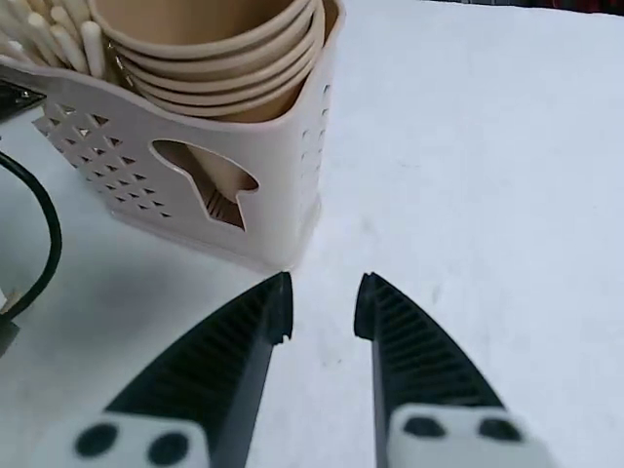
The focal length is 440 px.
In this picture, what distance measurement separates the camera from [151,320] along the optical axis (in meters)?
0.280

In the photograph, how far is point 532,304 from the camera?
29.1 cm

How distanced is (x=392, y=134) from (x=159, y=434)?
0.304 metres

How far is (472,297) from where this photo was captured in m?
0.292

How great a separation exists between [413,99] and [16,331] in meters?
0.326

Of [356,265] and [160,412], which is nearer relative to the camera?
[160,412]

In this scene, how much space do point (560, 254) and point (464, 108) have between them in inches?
5.34

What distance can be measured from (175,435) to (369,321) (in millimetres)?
63

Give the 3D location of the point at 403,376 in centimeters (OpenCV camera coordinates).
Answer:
(1.7, 3.0, 9.4)

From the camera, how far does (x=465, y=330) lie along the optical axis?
0.283 metres

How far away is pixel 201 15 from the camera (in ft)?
0.549

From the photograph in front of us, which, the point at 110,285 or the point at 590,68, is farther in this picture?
the point at 590,68

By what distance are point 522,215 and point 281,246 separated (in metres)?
0.180

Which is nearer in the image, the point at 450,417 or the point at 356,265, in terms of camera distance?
the point at 450,417

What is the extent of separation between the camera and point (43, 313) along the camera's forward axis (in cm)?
28.0

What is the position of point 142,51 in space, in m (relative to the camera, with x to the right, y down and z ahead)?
(-0.055, -0.057, 0.137)

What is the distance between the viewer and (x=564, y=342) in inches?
11.06

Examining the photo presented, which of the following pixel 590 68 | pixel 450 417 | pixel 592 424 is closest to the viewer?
pixel 450 417

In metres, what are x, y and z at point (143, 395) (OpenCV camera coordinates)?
(-0.035, 0.031, 0.086)

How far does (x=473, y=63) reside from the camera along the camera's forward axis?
376 millimetres

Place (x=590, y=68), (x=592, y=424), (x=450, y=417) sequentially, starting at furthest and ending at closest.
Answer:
1. (x=590, y=68)
2. (x=592, y=424)
3. (x=450, y=417)

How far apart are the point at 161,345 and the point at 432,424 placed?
23.2cm

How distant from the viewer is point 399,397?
87 millimetres
